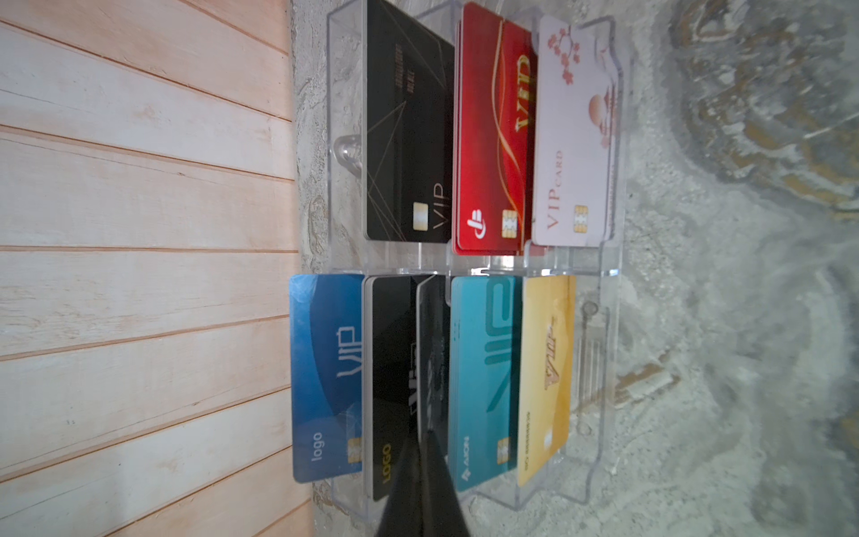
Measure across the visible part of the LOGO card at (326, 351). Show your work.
Actual size ≈ 8.5 cm
Edges: (326, 274), (326, 478)
Apparent size = 478 − 274 = 204 px
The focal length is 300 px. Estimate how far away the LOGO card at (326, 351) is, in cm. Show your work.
Distance = focal length × actual size ÷ apparent size = 300 × 8.5 ÷ 204 = 12.5 cm
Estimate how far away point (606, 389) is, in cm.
15.7
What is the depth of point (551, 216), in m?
0.13
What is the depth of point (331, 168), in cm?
28.0
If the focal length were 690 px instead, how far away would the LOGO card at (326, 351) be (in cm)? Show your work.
Distance = focal length × actual size ÷ apparent size = 690 × 8.5 ÷ 204 = 28.8 cm
